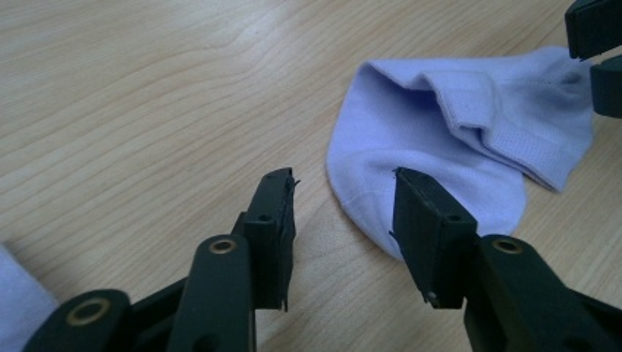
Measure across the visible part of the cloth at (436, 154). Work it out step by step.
Real size ≈ 12.0 cm
Opposite edges: (327, 163), (590, 143)
Size in the image = √((590 − 327)² + (163 − 143)²) = 264 px
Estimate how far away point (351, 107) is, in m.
0.151
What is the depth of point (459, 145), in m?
0.139
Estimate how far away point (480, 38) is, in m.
0.184
